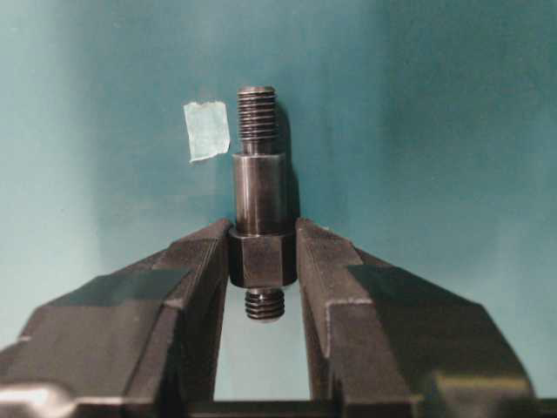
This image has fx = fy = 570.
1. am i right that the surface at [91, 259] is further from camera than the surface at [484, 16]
yes
